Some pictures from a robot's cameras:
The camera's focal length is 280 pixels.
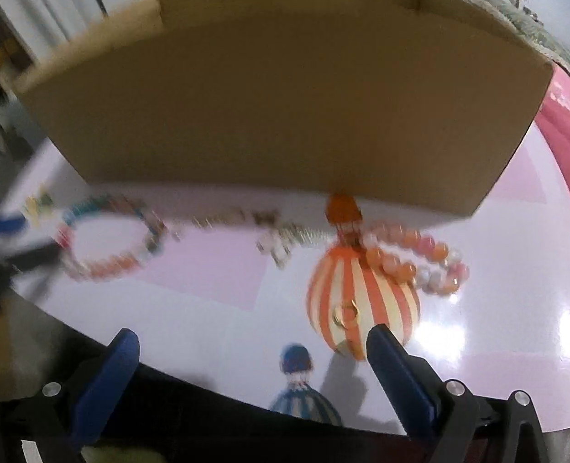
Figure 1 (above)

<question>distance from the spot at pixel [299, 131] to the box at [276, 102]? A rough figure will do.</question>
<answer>19 mm.</answer>
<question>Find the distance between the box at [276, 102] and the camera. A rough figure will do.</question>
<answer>112 mm.</answer>
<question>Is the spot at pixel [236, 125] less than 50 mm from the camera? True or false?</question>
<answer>False.</answer>
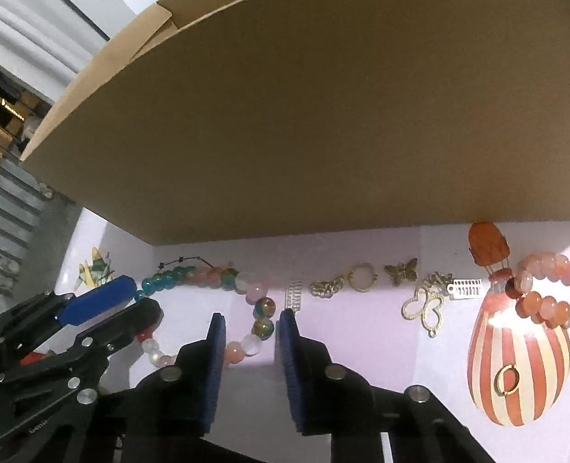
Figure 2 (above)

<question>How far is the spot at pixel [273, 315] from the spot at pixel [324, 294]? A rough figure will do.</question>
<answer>26 mm.</answer>
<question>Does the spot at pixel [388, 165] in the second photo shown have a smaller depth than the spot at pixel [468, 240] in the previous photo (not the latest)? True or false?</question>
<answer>True.</answer>
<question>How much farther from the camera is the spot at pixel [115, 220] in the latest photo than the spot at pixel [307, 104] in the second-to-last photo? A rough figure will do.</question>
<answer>38 mm.</answer>
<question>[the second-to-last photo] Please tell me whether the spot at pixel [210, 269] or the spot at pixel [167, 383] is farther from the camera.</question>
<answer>The spot at pixel [210, 269].</answer>
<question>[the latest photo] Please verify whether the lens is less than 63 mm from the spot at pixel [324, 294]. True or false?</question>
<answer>False.</answer>
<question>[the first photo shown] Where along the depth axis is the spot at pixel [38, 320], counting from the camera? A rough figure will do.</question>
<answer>137 mm.</answer>
